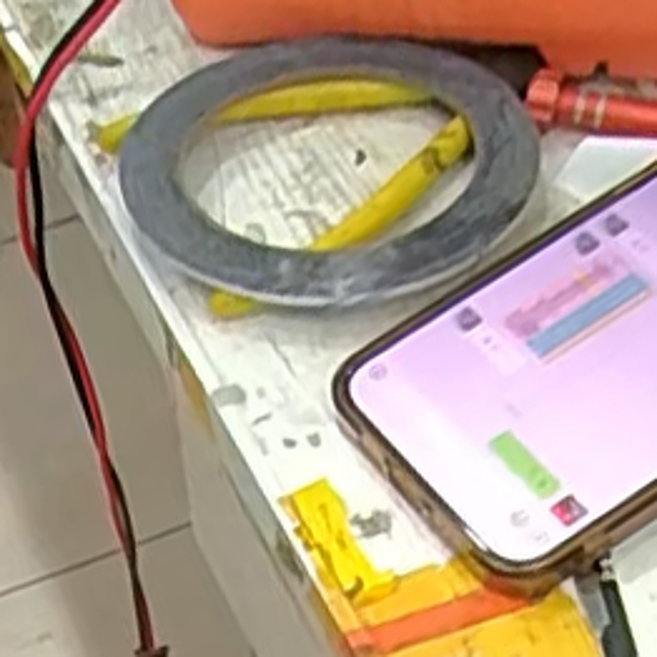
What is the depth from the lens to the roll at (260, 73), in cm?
41.1
